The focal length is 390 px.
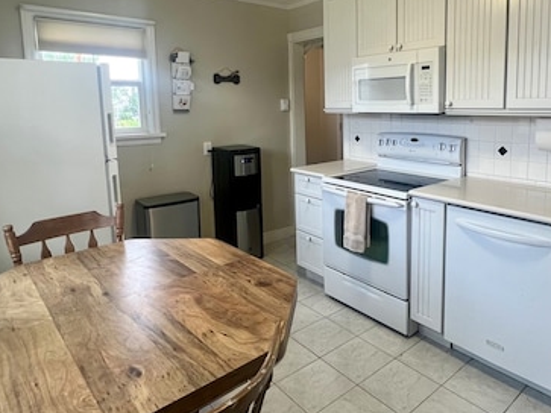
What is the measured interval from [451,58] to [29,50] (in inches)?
109

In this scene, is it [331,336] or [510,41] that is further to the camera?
[331,336]

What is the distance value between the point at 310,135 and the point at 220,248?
10.8ft

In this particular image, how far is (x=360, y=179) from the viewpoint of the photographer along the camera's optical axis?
262cm

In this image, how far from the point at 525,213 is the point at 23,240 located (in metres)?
2.20

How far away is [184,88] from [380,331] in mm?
2464

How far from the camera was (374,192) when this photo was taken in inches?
92.6

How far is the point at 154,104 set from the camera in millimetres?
3384

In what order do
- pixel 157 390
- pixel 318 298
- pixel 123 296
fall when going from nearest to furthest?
pixel 157 390, pixel 123 296, pixel 318 298

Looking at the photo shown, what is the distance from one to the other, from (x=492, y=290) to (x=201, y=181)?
260 centimetres

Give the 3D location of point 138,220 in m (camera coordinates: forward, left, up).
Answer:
(3.45, 1.03, -0.08)

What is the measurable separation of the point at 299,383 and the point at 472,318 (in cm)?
96

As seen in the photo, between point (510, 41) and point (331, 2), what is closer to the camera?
point (510, 41)

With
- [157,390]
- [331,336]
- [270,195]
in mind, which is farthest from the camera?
[270,195]

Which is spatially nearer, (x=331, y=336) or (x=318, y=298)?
(x=331, y=336)

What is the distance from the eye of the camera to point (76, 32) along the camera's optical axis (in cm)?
302

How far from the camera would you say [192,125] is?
3587mm

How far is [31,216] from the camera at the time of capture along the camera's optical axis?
251cm

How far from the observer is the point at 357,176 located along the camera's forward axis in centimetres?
271

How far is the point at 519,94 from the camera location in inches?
73.0

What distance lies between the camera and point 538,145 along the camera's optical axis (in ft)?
6.31

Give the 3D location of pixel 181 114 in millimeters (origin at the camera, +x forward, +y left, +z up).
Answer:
(3520, 768, 816)

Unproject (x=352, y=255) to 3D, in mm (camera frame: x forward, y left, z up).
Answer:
(2655, -542, -315)
